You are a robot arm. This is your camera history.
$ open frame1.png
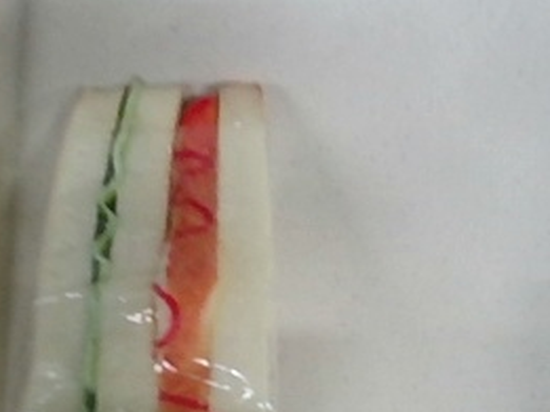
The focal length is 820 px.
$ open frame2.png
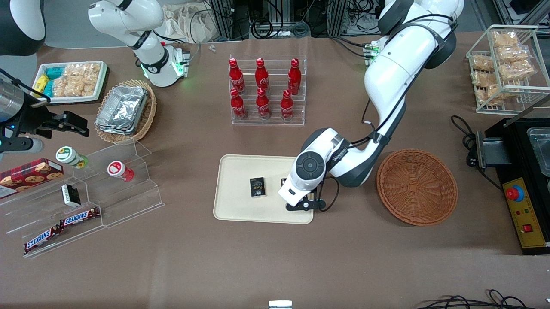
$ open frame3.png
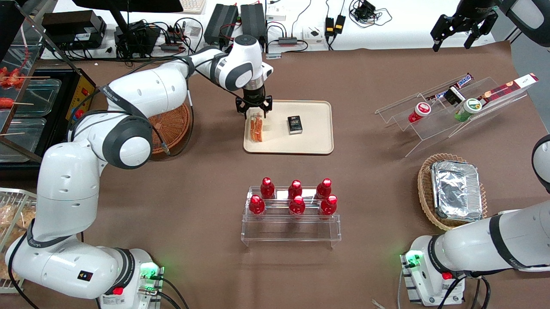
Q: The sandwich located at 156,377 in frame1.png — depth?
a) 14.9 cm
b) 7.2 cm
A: a
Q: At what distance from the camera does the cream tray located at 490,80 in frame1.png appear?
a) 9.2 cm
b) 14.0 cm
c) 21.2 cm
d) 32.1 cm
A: c
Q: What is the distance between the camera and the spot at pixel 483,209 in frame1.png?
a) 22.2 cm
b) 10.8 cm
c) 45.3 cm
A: a
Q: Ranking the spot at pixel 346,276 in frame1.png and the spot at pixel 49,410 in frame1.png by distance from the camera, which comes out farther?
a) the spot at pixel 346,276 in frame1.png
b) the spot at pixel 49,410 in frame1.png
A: a
